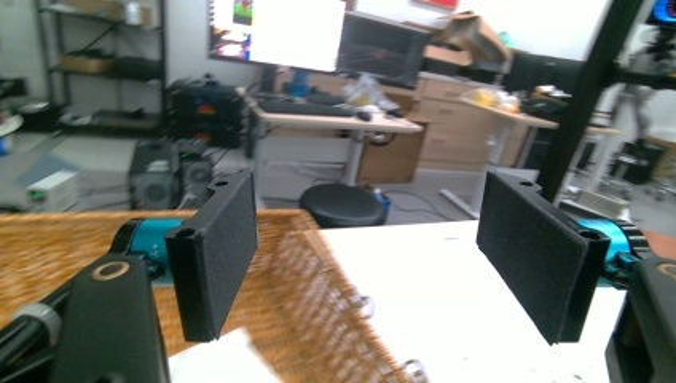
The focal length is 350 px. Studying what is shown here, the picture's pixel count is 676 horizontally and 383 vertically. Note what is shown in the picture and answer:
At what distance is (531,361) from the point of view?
1.248 ft

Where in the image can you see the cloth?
(216,363)

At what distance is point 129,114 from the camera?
2794 mm

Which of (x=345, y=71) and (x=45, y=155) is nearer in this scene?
(x=345, y=71)

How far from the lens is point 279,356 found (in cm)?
32.2

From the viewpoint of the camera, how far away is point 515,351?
0.390 meters

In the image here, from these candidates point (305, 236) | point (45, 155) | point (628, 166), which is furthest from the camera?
point (628, 166)

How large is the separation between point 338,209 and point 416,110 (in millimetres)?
2081

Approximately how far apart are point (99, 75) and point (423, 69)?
98.05 inches

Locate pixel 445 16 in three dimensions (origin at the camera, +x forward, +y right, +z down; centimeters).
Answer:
(340.7, 106.2, -172.7)

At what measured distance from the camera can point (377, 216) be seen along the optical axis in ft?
3.870

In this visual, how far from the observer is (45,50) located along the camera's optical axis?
2371 mm

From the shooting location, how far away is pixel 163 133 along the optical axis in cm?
268.3

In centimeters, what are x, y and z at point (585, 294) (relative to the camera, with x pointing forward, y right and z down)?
(7.2, 5.2, 2.2)

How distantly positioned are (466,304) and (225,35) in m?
1.487

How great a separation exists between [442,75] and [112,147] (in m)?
2.659

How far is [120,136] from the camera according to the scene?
2.676 metres

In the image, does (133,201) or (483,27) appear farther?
(483,27)
